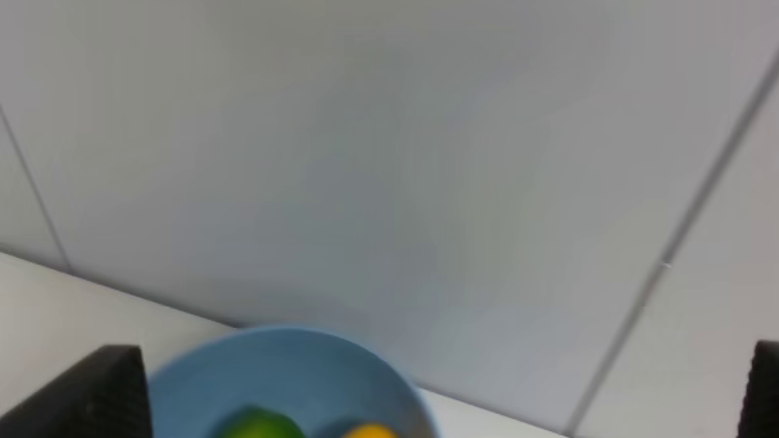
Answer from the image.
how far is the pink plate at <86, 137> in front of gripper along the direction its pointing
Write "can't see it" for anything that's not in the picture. can't see it
